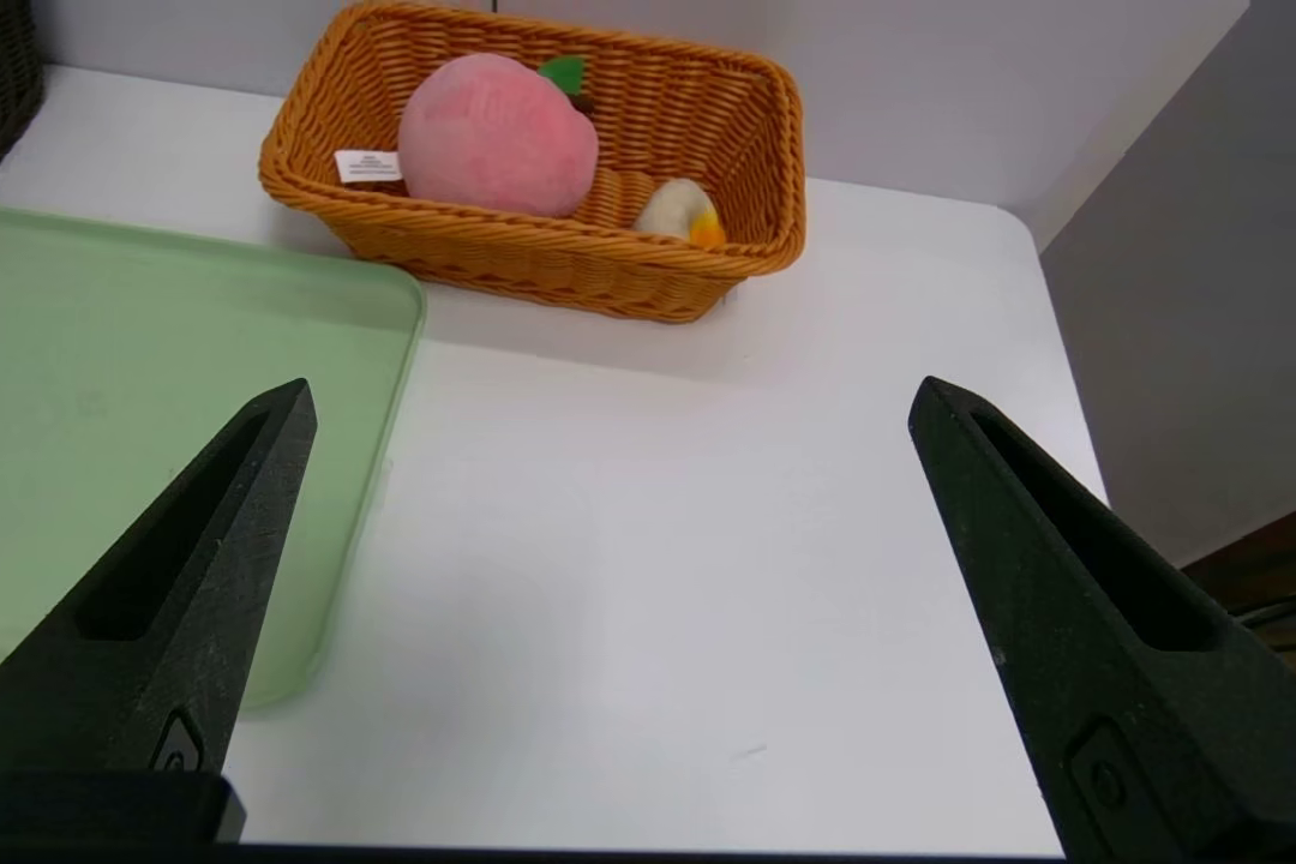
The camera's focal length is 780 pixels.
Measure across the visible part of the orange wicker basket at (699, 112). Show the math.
Physical span ~ 29.7 cm
Opposite edges: (275, 122), (803, 202)
Apparent span = sqrt((803 - 275)**2 + (202 - 122)**2) = 534 px
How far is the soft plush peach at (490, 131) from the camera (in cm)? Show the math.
Physical span ~ 11.7 cm
Opposite edges: (402, 118), (597, 147)
Apparent span = sqrt((597 - 402)**2 + (147 - 118)**2) = 197 px
Distance from the camera = focal length * physical span / apparent span = 780 * 11.7 / 197 = 46.3 cm
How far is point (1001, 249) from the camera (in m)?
0.559
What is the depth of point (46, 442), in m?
0.413
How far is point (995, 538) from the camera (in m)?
0.095
